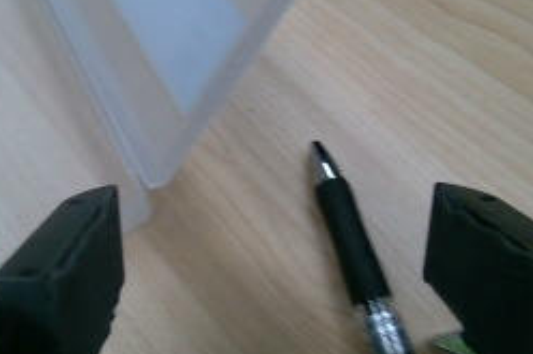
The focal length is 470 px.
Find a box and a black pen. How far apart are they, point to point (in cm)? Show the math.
Box: at (46, 43), depth ≈ 18.0 cm
Black pen: at (366, 282), depth ≈ 13.3 cm
Offset across the image ≈ 13.7 cm
Depth offset = 18.0 − 13.3 = 4.7 cm
Straight-line distance = √(offset across the image² + depth offset²) = √(13.7² + 4.7²) = 14.5 cm
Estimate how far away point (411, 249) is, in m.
0.14
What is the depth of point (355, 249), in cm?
13.8
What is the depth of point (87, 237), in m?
0.08
